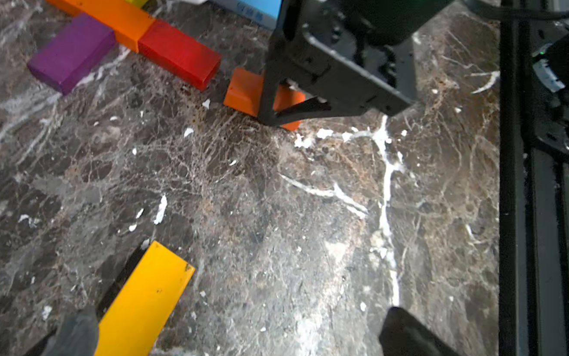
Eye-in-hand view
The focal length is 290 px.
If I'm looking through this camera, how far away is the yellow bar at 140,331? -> approx. 15cm
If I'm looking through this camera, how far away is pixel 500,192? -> approx. 30cm
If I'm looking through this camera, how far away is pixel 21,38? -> approx. 18cm
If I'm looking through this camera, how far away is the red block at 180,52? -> approx. 21cm
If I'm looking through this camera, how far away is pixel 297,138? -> approx. 24cm
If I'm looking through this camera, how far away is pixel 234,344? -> approx. 18cm
